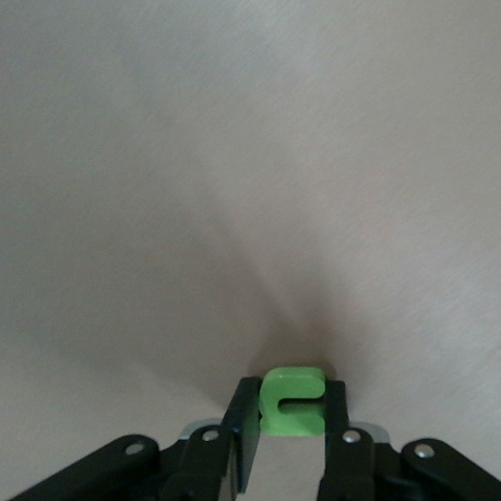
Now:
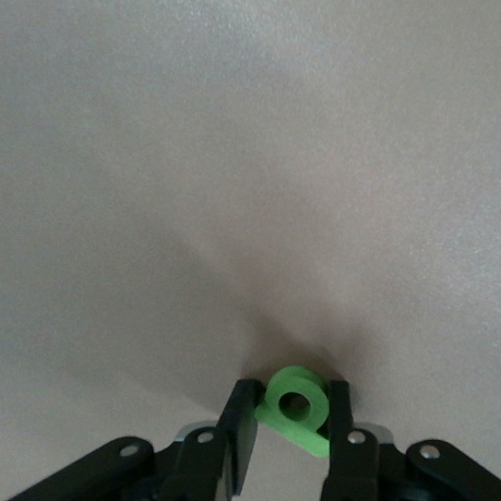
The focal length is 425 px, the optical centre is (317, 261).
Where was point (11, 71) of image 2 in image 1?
[189, 224]
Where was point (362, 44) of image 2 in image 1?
[495, 279]
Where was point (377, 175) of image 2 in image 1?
[477, 383]
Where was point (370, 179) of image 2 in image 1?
[471, 385]
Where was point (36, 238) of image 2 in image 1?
[162, 368]
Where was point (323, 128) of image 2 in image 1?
[444, 336]
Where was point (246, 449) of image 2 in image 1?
on the gripper
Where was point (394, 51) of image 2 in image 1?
out of view
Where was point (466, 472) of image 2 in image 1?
on the gripper
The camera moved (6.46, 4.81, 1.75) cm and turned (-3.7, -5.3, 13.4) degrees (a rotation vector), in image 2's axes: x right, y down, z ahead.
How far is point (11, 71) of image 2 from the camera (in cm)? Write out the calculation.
In image 1: (189, 224)
Lens distortion: small
Without the rotation = (189, 224) rotated by (3.7, 5.3, -13.4) degrees = (222, 223)
Shift in x = 222 - 11 = 211 px
Pixels from centre = 222 - 317 = -95 px
Depth = (focal length * move right - pixels from centre * move ahead) / shift = (425 * 6.46 - (-95) * 1.75) / 211 = (2745.5 - (-166.25)) / 211 = 2911.75 / 211 = 13.8 cm
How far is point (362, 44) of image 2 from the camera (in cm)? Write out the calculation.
In image 1: (495, 279)
Lens distortion: small
Without the rotation = (495, 279) rotated by (3.7, 5.3, -13.4) degrees = (539, 204)
Shift in x = 539 - 362 = 177 px
Pixels from centre = 539 - 317 = 222 px
Depth = (focal length * move right - pixels from centre * move ahead) / shift = (425 * 6.46 - 222 * 1.75) / 177 = (2745.5 - 388.5) / 177 = 2357 / 177 = 13.3 cm
